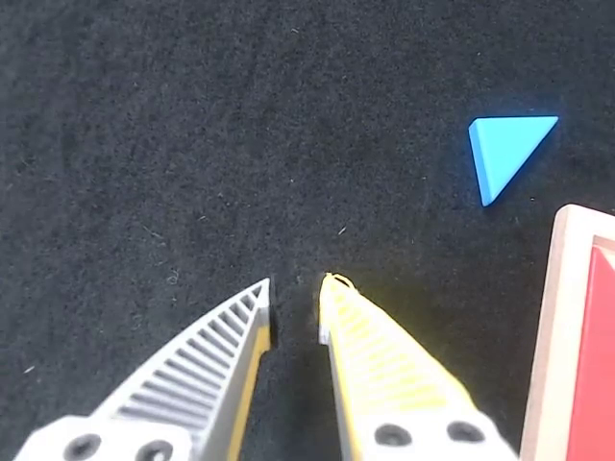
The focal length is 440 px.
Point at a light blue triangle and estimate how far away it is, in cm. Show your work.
Position in the image: (505, 154)
Endpoints: (472, 123), (523, 163)
Size in the image = sqrt((523 - 472)**2 + (163 - 123)**2) = 65 px
Physical size ~ 2.4 cm
Distance from the camera = focal length * physical size / size in the image = 440 * 2.4 / 65 = 16.2 cm
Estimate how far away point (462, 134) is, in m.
0.176
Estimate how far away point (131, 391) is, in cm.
8.5
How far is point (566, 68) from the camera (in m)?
0.186
